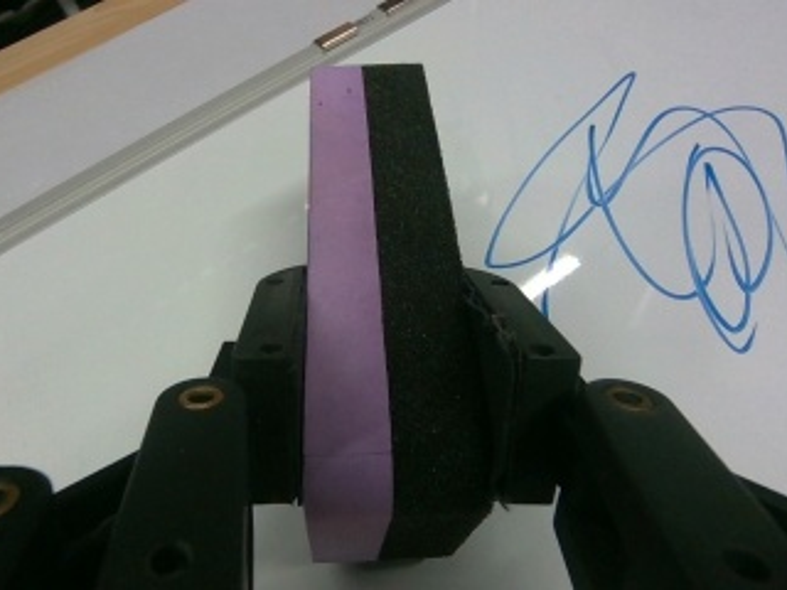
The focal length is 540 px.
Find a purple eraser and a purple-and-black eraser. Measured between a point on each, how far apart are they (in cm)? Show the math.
Purple eraser: at (348, 451), depth ≈ 7.7 cm
Purple-and-black eraser: at (394, 416), depth ≈ 8.0 cm
Gap across the image ≈ 0.8 cm
Depth gap = 8.0 - 7.7 = 0.3 cm
Total distance = √(gap across the image² + depth gap²) = √(0.8² + 0.3²) = 0.9 cm
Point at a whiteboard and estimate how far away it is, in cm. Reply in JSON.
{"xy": [645, 124], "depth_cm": 17.4}
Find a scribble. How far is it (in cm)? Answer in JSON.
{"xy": [729, 254], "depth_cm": 14.3}
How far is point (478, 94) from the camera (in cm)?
19.5
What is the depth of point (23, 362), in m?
0.164
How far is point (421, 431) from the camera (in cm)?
7.9
